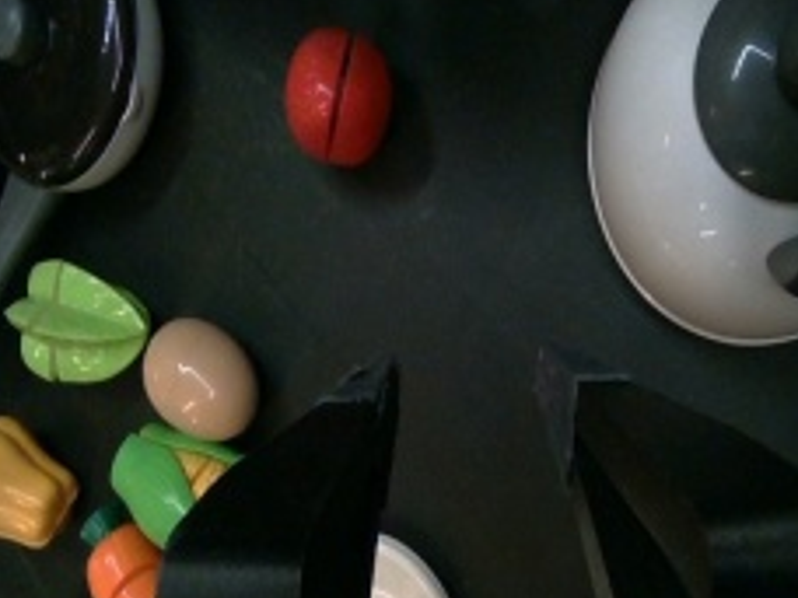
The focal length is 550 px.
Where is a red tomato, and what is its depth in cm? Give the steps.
Position in the image: (337, 82)
Opposite edges: (285, 97), (390, 97)
Apparent size = 390 - 285 = 105 px
Real size ~ 4.5 cm
Distance from the camera = focal length * real size / apparent size = 550 * 4.5 / 105 = 23.6 cm
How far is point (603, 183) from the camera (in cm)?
21.2
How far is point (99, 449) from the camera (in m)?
0.321
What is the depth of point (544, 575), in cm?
24.6
